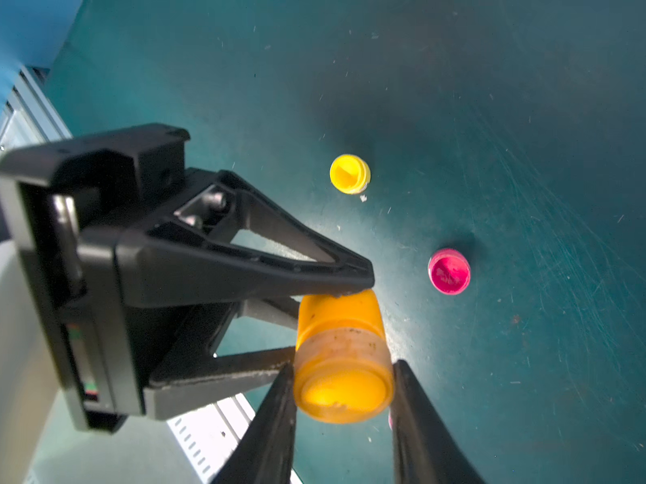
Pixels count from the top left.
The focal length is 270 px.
The distance from the orange paint jar at 345,398 to the orange lid at 336,312 is 2.7 centimetres.
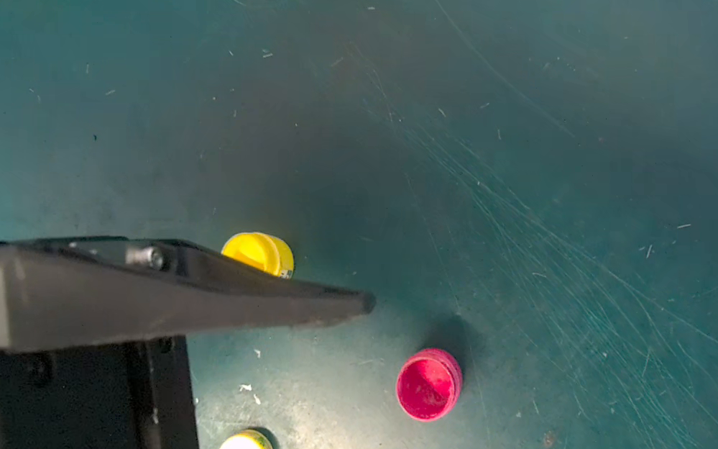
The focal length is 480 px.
The distance from point 217,447 to point 290,20 is 25.8 centimetres.
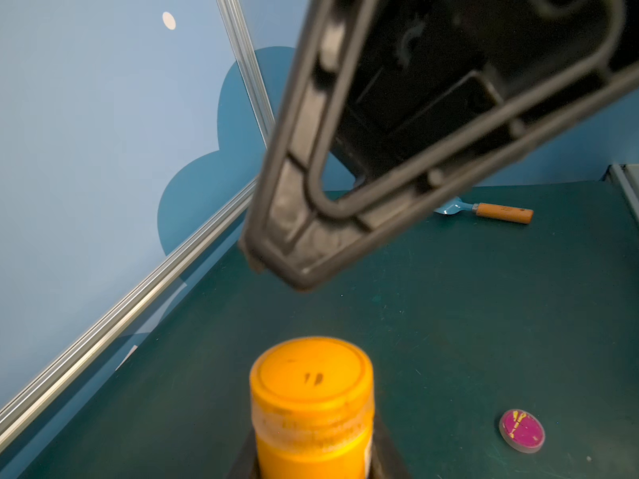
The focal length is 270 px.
The distance from point 414,304 to point 473,322 is 7.6 centimetres.
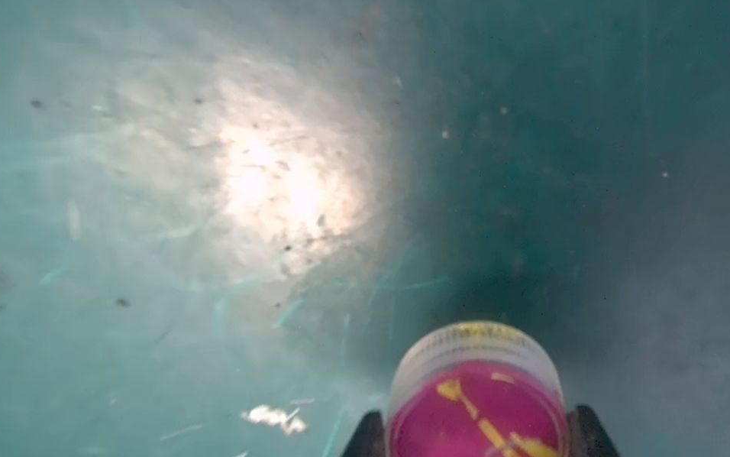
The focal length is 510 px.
The distance from point 329,249 to the round translucent lid at 479,446 is 4.7 centimetres.
